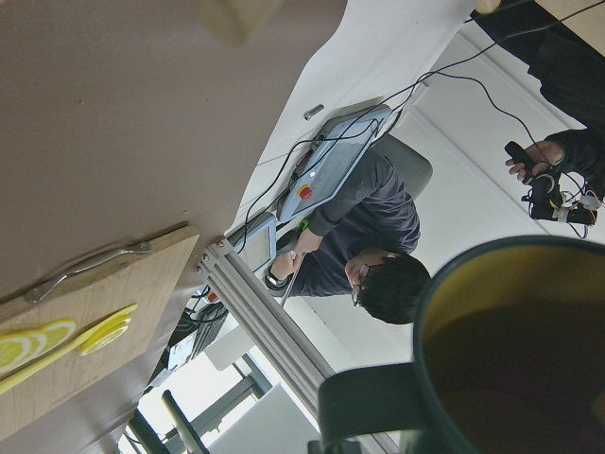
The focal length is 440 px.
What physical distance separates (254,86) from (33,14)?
0.193 metres

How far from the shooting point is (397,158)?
156.0 cm

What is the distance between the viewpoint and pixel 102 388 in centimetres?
76.4

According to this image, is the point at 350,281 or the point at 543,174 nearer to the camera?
the point at 543,174

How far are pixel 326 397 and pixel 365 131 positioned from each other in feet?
2.861

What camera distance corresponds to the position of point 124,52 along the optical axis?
0.826ft

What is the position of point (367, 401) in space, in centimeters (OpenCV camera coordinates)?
(1.6, 4.4, 11.2)

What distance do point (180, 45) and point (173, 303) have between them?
46.1cm

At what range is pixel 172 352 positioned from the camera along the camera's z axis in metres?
1.101

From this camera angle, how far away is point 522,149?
110.4 centimetres

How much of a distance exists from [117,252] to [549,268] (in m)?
0.371

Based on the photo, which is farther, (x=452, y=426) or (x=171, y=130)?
(x=171, y=130)

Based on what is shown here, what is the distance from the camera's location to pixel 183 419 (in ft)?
3.509

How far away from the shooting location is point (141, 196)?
382 millimetres

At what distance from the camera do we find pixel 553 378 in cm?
15.7

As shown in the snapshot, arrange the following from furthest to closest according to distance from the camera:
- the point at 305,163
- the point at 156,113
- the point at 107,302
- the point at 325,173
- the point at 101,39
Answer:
the point at 325,173 → the point at 305,163 → the point at 107,302 → the point at 156,113 → the point at 101,39

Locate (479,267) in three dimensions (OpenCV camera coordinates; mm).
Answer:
(55, 12, 136)

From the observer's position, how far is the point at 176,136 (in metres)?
0.350

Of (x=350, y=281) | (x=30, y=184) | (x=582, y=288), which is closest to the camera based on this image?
(x=582, y=288)

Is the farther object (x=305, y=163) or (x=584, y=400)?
(x=305, y=163)

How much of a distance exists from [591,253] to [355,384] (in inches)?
3.16

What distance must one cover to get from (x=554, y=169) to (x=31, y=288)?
3.388 ft

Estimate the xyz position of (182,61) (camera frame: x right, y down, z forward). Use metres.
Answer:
(-0.079, -0.111, 0.290)
